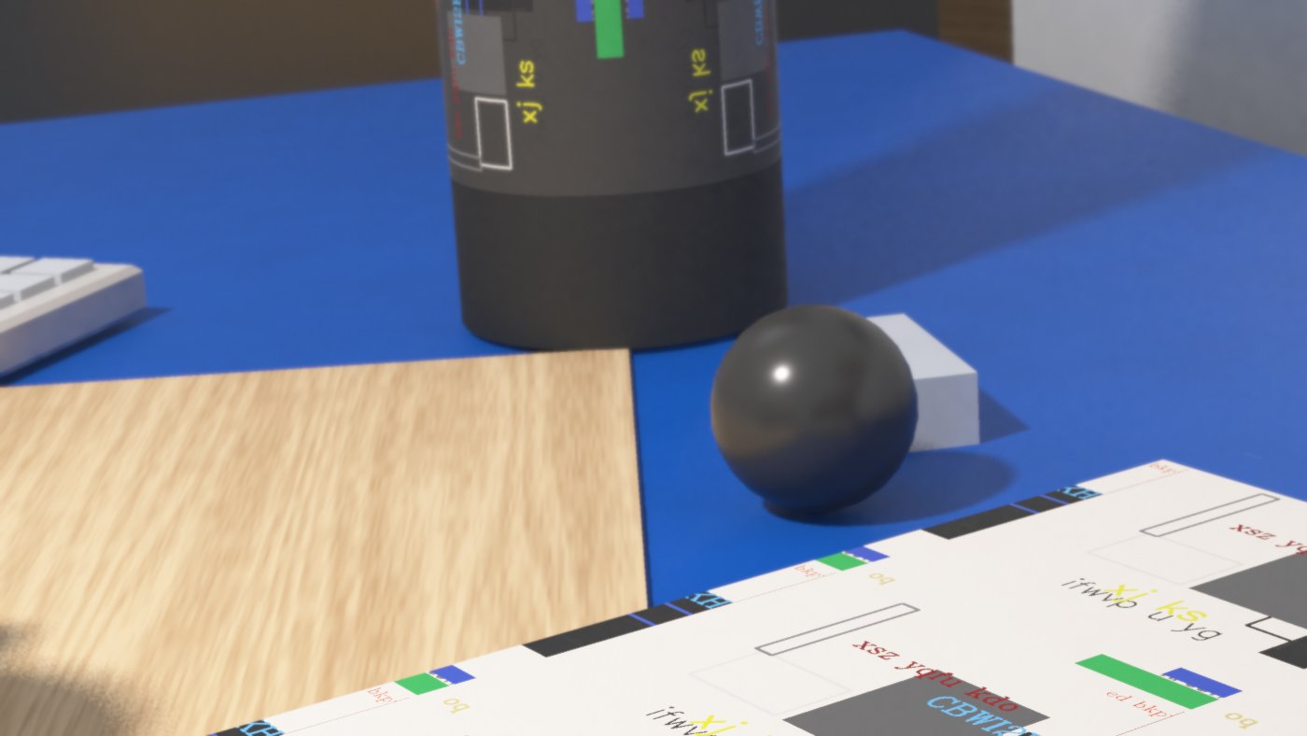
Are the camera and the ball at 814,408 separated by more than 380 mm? Yes.
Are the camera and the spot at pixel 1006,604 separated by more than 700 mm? No.
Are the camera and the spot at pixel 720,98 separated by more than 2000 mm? No.
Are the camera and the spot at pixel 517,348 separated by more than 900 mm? No.
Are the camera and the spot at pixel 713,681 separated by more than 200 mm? Yes.
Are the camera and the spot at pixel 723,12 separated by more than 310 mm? Yes.
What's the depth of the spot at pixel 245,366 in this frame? That's 715 mm.
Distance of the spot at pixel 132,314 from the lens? Close to 765 mm.
